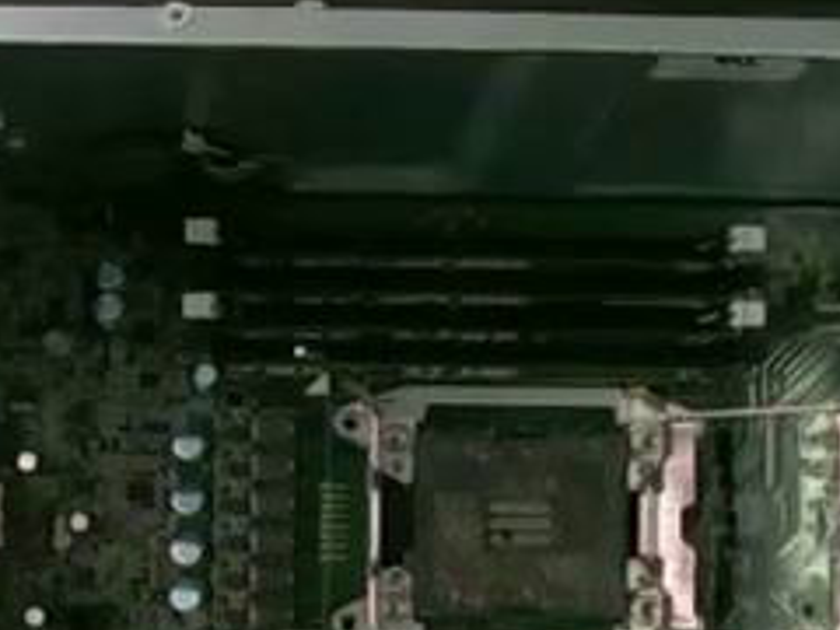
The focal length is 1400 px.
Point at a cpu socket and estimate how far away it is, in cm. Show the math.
Position in the image: (526, 505)
Endpoints: (369, 525), (687, 525)
Size in the image = 687 − 369 = 318 px
True size ≈ 8.7 cm
Distance = focal length × true size ÷ size in the image = 1400 × 8.7 ÷ 318 = 38.3 cm
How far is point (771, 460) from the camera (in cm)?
38.9
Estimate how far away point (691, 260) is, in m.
0.39
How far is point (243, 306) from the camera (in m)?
0.38
